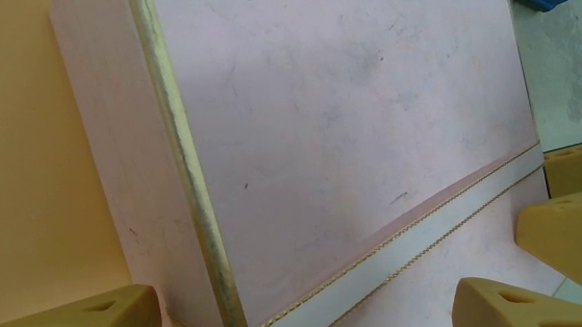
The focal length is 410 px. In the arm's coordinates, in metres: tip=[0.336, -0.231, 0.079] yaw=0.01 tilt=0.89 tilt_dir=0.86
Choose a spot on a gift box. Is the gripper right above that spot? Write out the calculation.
Gift box: at (298, 80)
Spot straight below the gripper: (303, 298)
Gap right in the picture ~ -0.010 m
Gap up in the picture ~ 0.048 m
Picture right, in the arm's axes = (cos(yaw), sin(yaw)) = (cos(0.01), sin(0.01)) = (1.000, 0.010)
Picture up, in the arm's axes = (-sin(yaw), cos(yaw)) = (-0.010, 1.000)
Move = gap right * picture right + gap up * picture up = -0.010 * (1.000, 0.010) + 0.048 * (-0.010, 1.000) = (-0.010, 0.048) m
New position = tip + move = (0.336, -0.231) + (-0.010, 0.048) = (0.326, -0.183) m
Length of the move = sqrt((-0.010)**2 + 0.048**2) = 0.049 m
Lined up (within 0.02 m)? 0.049 >= 0.02, so no
